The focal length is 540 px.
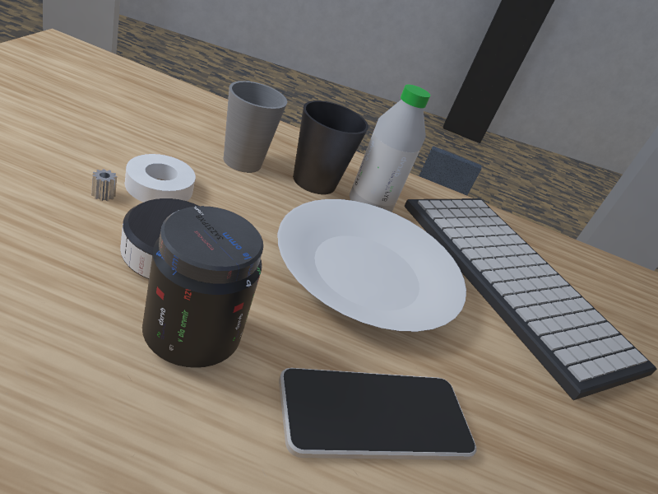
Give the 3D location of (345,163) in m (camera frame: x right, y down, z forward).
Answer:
(0.020, -0.097, 0.628)

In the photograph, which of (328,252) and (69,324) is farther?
(328,252)

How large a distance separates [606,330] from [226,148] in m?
0.47

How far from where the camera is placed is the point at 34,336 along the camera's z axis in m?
0.38

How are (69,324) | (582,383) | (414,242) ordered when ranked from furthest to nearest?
(414,242) > (582,383) > (69,324)

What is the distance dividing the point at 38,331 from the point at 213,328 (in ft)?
0.42

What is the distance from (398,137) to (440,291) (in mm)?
176

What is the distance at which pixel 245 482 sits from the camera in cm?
34.1

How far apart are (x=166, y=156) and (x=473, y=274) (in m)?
0.36

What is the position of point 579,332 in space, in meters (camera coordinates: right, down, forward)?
(0.260, 0.088, 0.558)

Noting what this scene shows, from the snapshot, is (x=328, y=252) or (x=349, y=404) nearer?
(x=349, y=404)

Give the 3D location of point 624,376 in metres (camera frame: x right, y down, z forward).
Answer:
(0.288, 0.126, 0.524)

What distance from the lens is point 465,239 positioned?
0.64 metres

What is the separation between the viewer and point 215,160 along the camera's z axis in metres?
0.64

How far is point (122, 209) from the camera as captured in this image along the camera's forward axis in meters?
0.51

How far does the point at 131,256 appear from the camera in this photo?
1.456ft

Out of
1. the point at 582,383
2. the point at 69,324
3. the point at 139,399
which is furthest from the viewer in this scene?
the point at 582,383

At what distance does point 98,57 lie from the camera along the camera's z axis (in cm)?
75.9

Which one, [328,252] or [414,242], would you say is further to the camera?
[414,242]

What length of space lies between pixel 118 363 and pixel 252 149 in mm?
309

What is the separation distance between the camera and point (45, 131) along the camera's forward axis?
0.58m

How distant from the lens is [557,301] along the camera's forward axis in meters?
0.59

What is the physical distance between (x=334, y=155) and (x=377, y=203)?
0.261 feet
